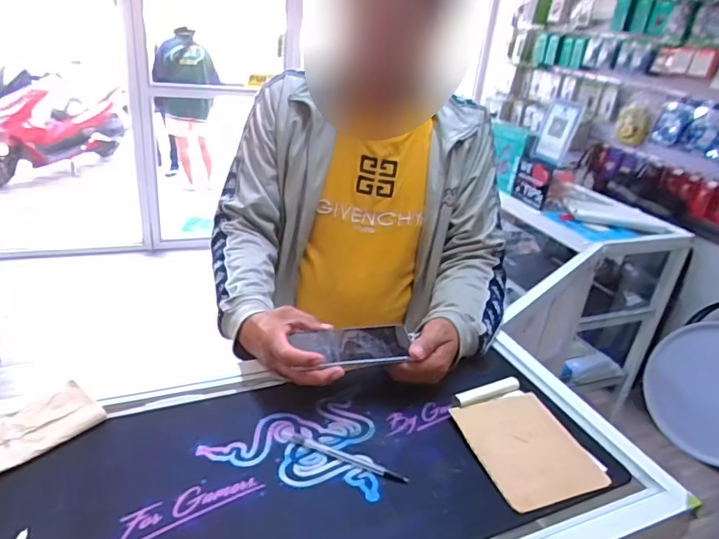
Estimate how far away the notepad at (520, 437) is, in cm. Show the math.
Opposite edges: (461, 392), (566, 500)
Real size across the line of sight ≈ 19.2 cm
Size in pixels = √((566 − 461)² + (500 − 392)²) = 151 px
Focal length ≈ 510 px
Distance from the camera = focal length × real size / size in pixels = 510 × 19.2 / 151 = 64.8 cm
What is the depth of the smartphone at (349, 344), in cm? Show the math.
Opposite edges: (290, 344), (409, 337)
Real size across the line of sight ≈ 16.0 cm
Size in pixels = √((409 − 290)² + (344 − 337)²) = 119 px
Distance from the camera = focal length × real size / size in pixels = 510 × 16.0 / 119 = 68.6 cm
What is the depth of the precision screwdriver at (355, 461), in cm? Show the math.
Opposite edges: (289, 436), (408, 482)
Real size across the line of sight ≈ 14.8 cm
Size in pixels = √((408 − 289)² + (482 − 436)²) = 128 px
Distance from the camera = focal length × real size / size in pixels = 510 × 14.8 / 128 = 59.0 cm
